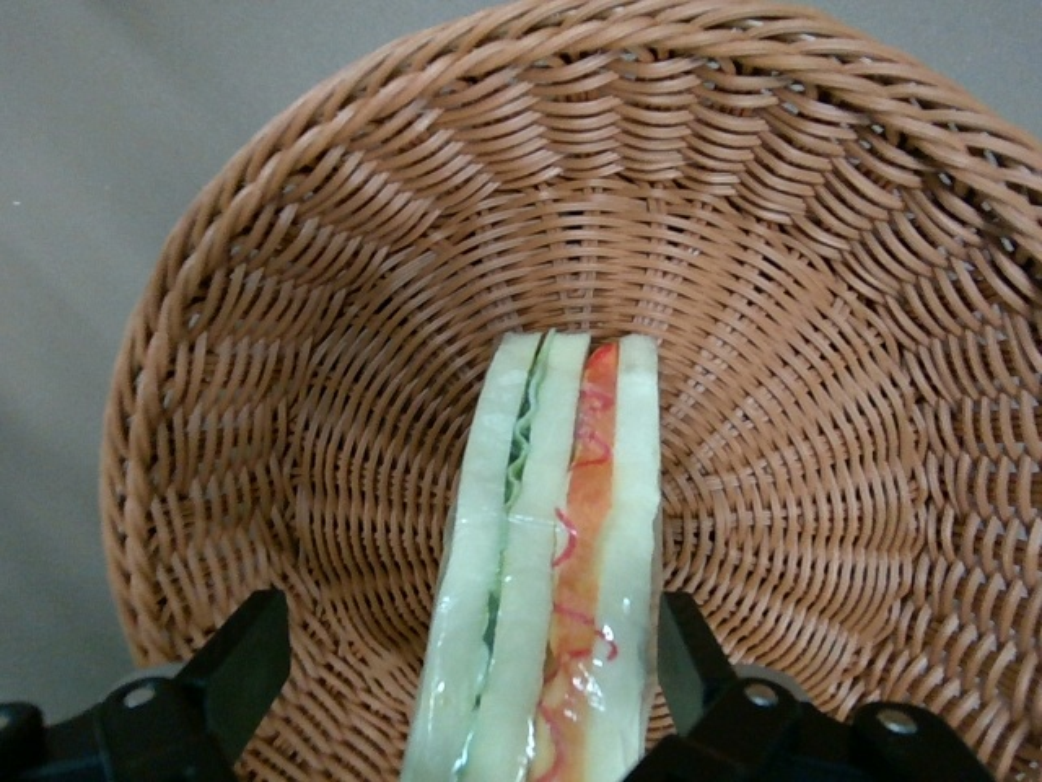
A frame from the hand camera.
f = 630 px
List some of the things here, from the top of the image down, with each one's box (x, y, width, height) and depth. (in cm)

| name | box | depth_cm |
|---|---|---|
| brown wicker basket | [101, 0, 941, 779] | 19.1 |
| wrapped sandwich | [402, 332, 257, 450] | 13.9 |

